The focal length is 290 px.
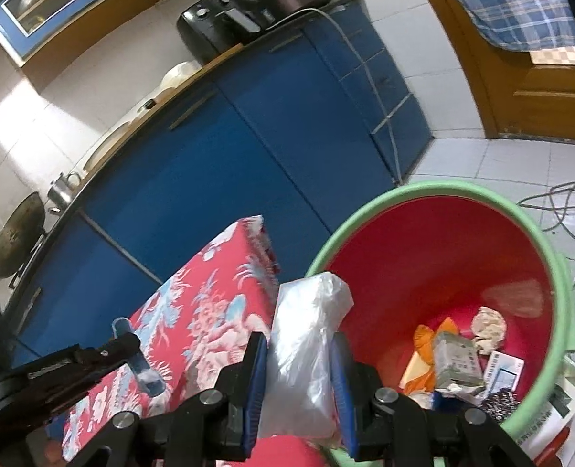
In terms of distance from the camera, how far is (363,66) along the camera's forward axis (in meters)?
0.97

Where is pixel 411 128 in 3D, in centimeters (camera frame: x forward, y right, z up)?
(115.6, 53.8, 47.7)

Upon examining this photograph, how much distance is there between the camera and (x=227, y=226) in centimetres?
78.0

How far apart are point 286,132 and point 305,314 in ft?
2.60

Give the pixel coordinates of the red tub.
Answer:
(559, 284)

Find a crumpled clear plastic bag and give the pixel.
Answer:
(308,341)

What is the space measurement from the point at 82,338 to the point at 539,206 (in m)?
1.38

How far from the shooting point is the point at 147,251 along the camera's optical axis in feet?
2.20

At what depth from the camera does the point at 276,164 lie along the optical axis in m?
0.84

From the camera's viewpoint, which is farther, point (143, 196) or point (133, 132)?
point (143, 196)

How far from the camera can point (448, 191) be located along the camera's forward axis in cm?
23.0

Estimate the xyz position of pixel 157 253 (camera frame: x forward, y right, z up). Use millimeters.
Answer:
(684, -326, -43)

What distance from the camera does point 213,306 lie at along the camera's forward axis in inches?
12.47

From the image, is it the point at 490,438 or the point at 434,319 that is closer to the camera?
the point at 490,438

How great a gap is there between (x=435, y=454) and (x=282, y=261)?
33.28 inches

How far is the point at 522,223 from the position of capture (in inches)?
6.51

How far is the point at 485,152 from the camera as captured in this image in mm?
990

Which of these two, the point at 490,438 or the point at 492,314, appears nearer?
the point at 490,438

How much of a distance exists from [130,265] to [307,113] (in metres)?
0.67
